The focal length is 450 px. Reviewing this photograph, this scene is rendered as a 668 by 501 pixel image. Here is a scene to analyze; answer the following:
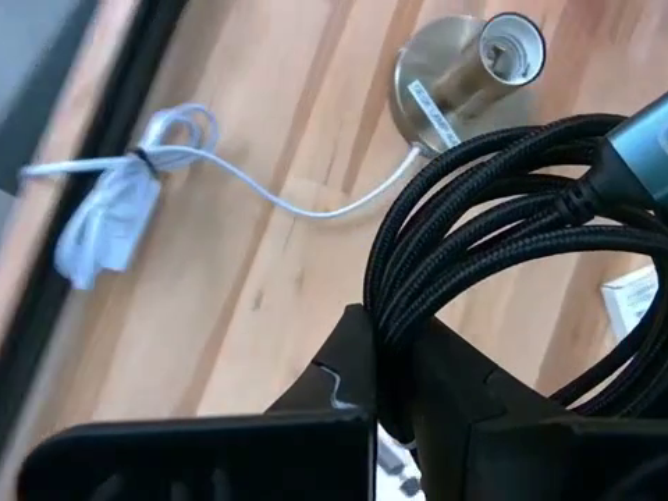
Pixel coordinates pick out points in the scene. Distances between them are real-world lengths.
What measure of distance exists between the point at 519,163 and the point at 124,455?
0.088 m

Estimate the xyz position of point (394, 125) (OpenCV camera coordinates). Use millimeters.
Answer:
(42, -86, 310)

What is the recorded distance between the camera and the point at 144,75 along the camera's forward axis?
10.96 inches

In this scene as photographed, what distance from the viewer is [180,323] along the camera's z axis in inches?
11.57

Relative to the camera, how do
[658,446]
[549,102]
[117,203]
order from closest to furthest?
1. [658,446]
2. [117,203]
3. [549,102]

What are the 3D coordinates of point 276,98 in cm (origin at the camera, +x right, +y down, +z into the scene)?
(-3.8, -10.0, 30.0)

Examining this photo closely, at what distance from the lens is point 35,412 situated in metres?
0.283

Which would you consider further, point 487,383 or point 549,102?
point 549,102

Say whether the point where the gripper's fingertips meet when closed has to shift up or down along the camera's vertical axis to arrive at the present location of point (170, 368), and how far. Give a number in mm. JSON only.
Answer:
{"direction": "down", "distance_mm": 55}

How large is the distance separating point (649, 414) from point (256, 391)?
9.60 inches

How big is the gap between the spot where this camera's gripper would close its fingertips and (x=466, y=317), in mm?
226

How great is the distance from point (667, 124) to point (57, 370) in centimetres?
32.4

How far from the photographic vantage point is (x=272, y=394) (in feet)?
0.990

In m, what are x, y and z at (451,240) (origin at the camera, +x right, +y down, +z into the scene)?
(0.025, -0.002, 0.093)

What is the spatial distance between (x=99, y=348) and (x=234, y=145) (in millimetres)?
153

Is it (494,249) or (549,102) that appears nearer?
(494,249)

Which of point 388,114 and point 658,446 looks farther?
point 388,114

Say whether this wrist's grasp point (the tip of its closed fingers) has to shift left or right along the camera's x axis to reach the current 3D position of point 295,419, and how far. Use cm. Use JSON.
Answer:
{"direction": "left", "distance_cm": 2.0}

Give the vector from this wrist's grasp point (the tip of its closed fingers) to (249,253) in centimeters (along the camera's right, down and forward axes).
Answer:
(-7.2, -1.8, 19.0)

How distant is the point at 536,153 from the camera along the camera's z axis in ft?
0.308

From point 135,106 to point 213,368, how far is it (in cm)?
16.9

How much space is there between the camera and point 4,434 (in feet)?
0.902

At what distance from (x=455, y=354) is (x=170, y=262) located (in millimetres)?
249

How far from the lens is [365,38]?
0.307 m

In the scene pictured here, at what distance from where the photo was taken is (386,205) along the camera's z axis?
311mm

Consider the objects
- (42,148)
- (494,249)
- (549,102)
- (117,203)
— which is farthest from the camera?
(549,102)

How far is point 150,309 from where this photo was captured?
11.48 inches
